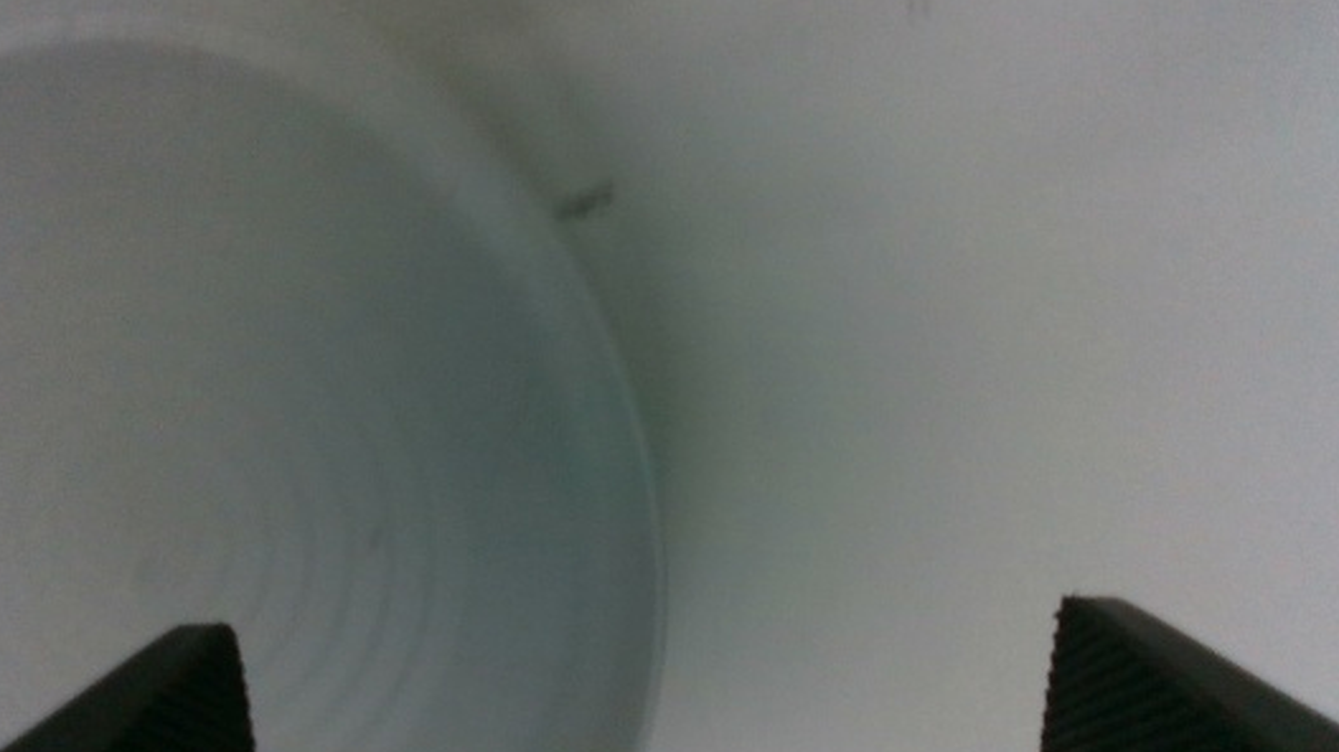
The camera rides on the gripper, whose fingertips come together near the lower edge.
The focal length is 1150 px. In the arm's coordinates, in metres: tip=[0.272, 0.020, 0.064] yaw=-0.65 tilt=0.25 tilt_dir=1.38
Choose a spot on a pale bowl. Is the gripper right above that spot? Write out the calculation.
Pale bowl: at (181, 483)
Where the gripper would land: (692, 587)
Offset right in the picture ≈ -0.087 m
Offset up in the picture ≈ 0.014 m
Picture right, in the arm's axes = (cos(yaw), sin(yaw)) = (cos(-0.65), sin(-0.65)) = (0.796, -0.605)
Picture up, in the arm's axes = (-sin(yaw), cos(yaw)) = (0.605, 0.796)
Move = offset right · picture right + offset up · picture up = -0.087 · (0.796, -0.605) + 0.014 · (0.605, 0.796) = (-0.061, 0.064) m
Goal = tip + move = (0.272, 0.020) + (-0.061, 0.064) = (0.211, 0.084) m
Distance to move = √((-0.061)² + 0.064²) = 0.088 m
Lined up (within 0.02 m)? 0.088 ≥ 0.02, so no
